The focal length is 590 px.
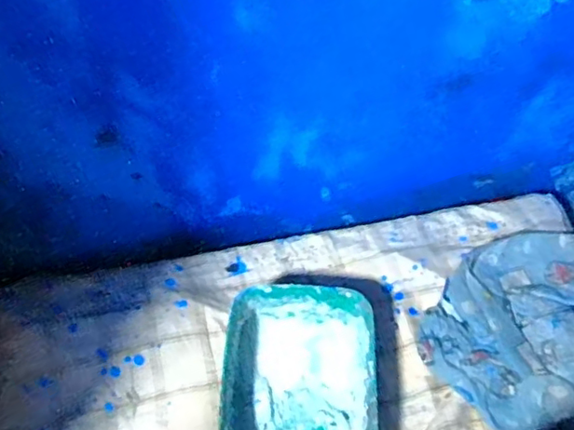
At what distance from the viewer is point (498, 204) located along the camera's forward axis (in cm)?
75.6

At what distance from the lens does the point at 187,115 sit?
599 millimetres

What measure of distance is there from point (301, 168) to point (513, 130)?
28.1 centimetres

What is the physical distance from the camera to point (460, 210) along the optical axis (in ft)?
2.446

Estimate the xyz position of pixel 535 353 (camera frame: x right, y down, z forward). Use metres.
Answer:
(0.250, 0.140, 0.597)

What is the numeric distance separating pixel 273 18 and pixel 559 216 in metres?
0.435

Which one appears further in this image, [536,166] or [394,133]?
[536,166]

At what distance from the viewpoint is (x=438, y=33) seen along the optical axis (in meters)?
0.605

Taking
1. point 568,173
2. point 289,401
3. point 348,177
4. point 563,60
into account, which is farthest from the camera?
point 568,173

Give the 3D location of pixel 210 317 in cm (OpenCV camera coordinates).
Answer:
(-8.4, 11.3, 63.4)

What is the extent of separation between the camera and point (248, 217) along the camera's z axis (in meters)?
0.758

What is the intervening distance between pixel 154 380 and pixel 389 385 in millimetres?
245

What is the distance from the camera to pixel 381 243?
0.699m

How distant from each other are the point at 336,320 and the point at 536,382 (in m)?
0.208

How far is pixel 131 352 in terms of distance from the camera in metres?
0.607

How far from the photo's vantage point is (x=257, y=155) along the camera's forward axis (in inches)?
26.65

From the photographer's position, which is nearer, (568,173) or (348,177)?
(348,177)

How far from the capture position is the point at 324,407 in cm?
59.8

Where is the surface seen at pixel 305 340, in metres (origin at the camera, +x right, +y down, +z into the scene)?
(0.019, 0.134, 0.623)

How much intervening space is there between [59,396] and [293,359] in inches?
9.71

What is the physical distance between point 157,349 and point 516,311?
1.242 ft

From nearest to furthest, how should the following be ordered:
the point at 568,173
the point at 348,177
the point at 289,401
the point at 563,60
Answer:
1. the point at 289,401
2. the point at 563,60
3. the point at 348,177
4. the point at 568,173

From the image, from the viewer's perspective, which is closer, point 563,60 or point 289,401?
point 289,401
